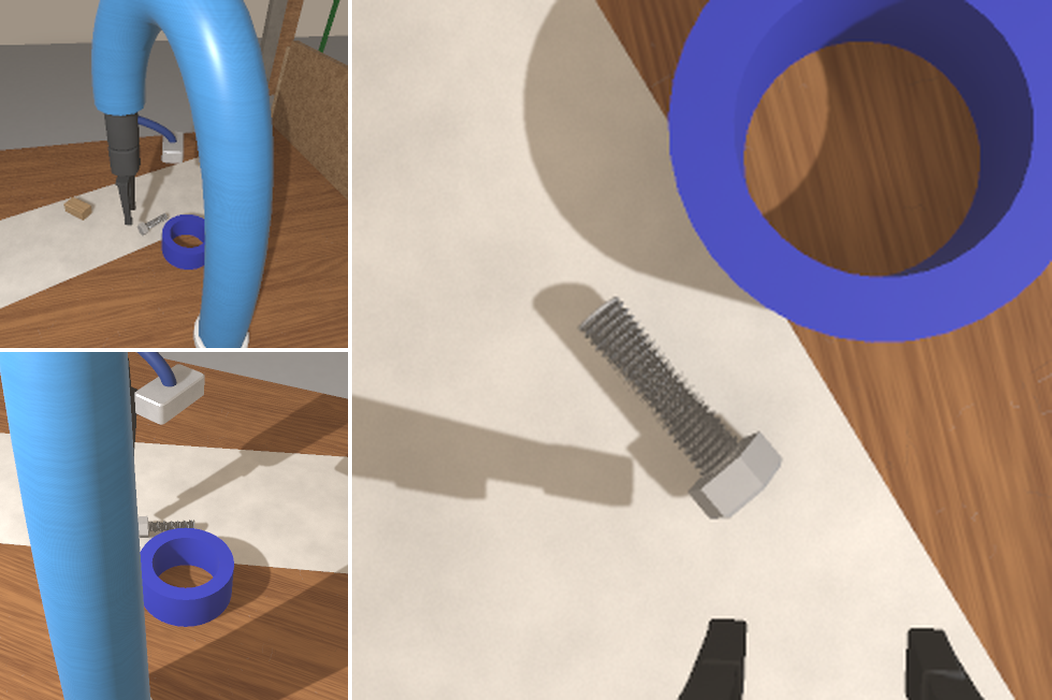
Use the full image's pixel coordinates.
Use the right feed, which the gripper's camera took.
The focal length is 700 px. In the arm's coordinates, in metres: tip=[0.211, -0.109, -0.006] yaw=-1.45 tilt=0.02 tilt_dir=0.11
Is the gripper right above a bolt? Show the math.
Bolt: pixel (691, 420)
Going straight down, the gripper lands at: (810, 531)
Gap right in the picture ≈ -0.038 m
Gap up in the picture ≈ 0.038 m
Picture right, in the arm's axes = (cos(yaw), sin(yaw)) = (cos(-1.45), sin(-1.45)) = (0.121, -0.993)
Picture up, in the arm's axes = (-sin(yaw), cos(yaw)) = (0.993, 0.121)
Move = gap right × picture right + gap up × picture up = -0.038 × (0.121, -0.993) + 0.038 × (0.993, 0.121) = (0.033, 0.042) m
Goal = tip + move = (0.211, -0.109) + (0.033, 0.042) = (0.244, -0.067) m
Length of the move = √(0.033² + 0.042²) = 0.053 m
Lined up (within 0.02 m)? 0.053 ≥ 0.02, so no
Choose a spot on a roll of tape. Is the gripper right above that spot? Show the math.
Roll of tape: pixel (939, 22)
Going straight down, the gripper lands at: (810, 531)
Gap right in the picture ≈ 0.028 m
Gap up in the picture ≈ 0.155 m
Picture right, in the arm's axes = (cos(yaw), sin(yaw)) = (cos(-1.45), sin(-1.45)) = (0.121, -0.993)
Picture up, in the arm's axes = (-sin(yaw), cos(yaw)) = (0.993, 0.121)
Move = gap right × picture right + gap up × picture up = 0.028 × (0.121, -0.993) + 0.155 × (0.993, 0.121) = (0.157, -0.009) m
Goal = tip + move = (0.211, -0.109) + (0.157, -0.009) = (0.368, -0.118) m
Length of the move = √(0.157² + (-0.009)²) = 0.157 m
Lined up (within 0.02 m)? 0.157 ≥ 0.02, so no
